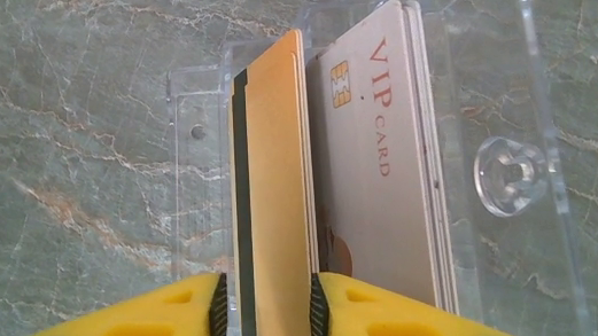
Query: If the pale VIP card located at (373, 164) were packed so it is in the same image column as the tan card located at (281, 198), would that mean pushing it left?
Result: yes
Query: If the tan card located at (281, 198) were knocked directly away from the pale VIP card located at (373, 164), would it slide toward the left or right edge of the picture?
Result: left
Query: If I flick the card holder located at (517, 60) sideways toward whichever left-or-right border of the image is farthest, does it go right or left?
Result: left
